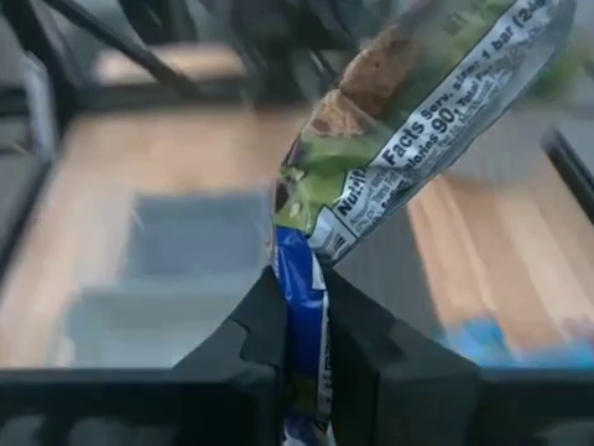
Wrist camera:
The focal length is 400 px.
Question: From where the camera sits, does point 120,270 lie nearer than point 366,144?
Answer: No

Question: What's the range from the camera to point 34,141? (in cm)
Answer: 60.3

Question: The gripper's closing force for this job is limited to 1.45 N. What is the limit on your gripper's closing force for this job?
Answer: 1.45 N

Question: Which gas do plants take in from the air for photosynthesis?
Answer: Carbon dioxide

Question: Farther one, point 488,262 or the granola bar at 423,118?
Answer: point 488,262

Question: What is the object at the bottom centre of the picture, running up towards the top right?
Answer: It is a shiny snack bar wrapper with a nutrition label printed on it.

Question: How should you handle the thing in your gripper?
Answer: Keep a gentle but steady grip, since it is thin and flexible and could slip or crush.

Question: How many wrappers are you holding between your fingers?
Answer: Just one

